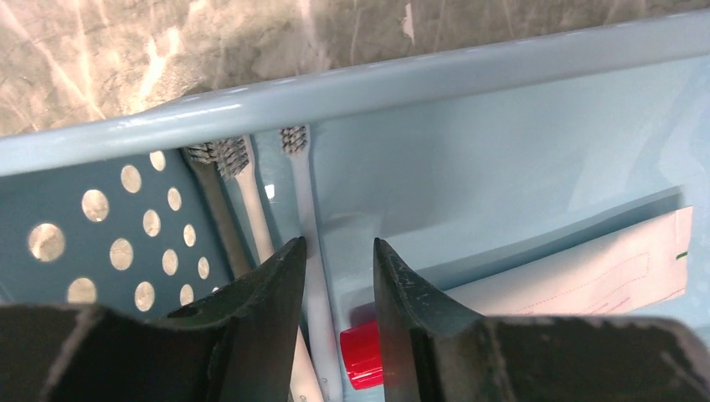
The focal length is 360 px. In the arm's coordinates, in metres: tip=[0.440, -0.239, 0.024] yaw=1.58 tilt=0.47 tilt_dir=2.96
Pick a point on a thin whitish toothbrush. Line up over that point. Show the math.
Thin whitish toothbrush: at (304, 193)
Going straight down, the gripper lands at: (338, 237)
Offset right in the picture: about -0.014 m
Offset up in the picture: about 0.021 m
Picture right, in the arm's axes = (cos(yaw), sin(yaw)) = (cos(1.58), sin(1.58)) = (-0.009, 1.000)
Picture up, in the arm's axes = (-sin(yaw), cos(yaw)) = (-1.000, -0.009)
Move = offset right * picture right + offset up * picture up = -0.014 * (-0.009, 1.000) + 0.021 * (-1.000, -0.009) = (-0.021, -0.014) m
New position = tip + move = (0.440, -0.239) + (-0.021, -0.014) = (0.419, -0.253) m
Length of the move = sqrt((-0.021)^2 + (-0.014)^2) = 0.025 m
Lined up before moving (within 0.02 m)? 0.025 >= 0.02, so no
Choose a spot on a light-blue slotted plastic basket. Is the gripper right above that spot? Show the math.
Light-blue slotted plastic basket: at (352, 84)
Going straight down, the gripper lands at: (338, 237)
Offset right in the picture: about -0.001 m
Offset up in the picture: about 0.071 m
Picture right, in the arm's axes = (cos(yaw), sin(yaw)) = (cos(1.58), sin(1.58)) = (-0.009, 1.000)
Picture up, in the arm's axes = (-sin(yaw), cos(yaw)) = (-1.000, -0.009)
Move = offset right * picture right + offset up * picture up = -0.001 * (-0.009, 1.000) + 0.071 * (-1.000, -0.009) = (-0.071, -0.002) m
New position = tip + move = (0.440, -0.239) + (-0.071, -0.002) = (0.369, -0.241) m
Length of the move = sqrt((-0.071)^2 + (-0.002)^2) = 0.071 m
Lined up (within 0.02 m)? 0.071 >= 0.02, so no
